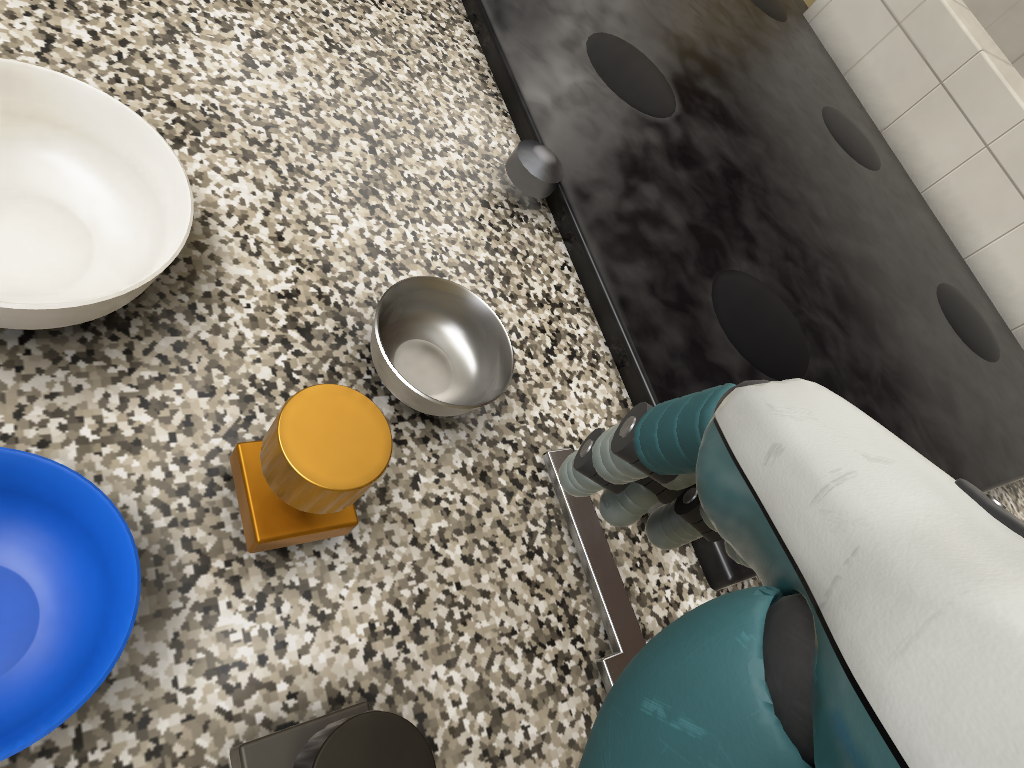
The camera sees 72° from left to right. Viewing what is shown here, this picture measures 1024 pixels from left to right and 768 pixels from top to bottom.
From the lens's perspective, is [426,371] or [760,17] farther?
[760,17]

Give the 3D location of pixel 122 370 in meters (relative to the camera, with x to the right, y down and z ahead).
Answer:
(-0.192, -0.007, 0.349)

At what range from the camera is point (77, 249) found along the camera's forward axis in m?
0.36

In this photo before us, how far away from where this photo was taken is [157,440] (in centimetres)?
34.2

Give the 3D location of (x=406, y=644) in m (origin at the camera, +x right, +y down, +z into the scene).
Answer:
(-0.053, 0.131, 0.357)

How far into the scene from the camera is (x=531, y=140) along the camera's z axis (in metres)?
0.56

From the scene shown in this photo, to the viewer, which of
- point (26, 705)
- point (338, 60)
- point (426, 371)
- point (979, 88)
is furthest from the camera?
point (979, 88)

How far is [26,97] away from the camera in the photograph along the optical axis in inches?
13.69

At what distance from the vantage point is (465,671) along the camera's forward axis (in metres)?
0.37

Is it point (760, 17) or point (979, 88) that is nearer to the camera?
point (979, 88)

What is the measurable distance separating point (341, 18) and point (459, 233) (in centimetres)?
21.5

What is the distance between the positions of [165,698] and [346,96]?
0.42 m

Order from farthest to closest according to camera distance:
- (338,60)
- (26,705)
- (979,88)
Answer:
(979,88)
(338,60)
(26,705)

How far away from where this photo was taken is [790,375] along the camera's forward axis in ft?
2.05

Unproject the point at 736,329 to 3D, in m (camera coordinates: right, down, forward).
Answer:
(0.195, -0.047, 0.615)

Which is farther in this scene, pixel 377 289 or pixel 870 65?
pixel 870 65

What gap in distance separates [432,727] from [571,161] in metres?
0.46

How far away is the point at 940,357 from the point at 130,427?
2.710 ft

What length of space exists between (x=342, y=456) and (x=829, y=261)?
0.66 metres

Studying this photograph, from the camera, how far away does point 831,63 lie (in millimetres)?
1142

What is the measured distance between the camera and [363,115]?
530 millimetres

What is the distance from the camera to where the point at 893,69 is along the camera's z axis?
1081 mm

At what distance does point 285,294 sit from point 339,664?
0.21 meters
